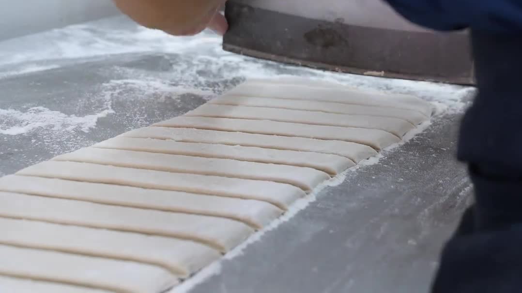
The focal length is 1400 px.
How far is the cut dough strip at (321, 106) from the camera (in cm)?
118.2
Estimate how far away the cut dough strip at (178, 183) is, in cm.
104.6
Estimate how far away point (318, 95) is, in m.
1.21
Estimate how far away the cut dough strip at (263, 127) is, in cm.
113.3
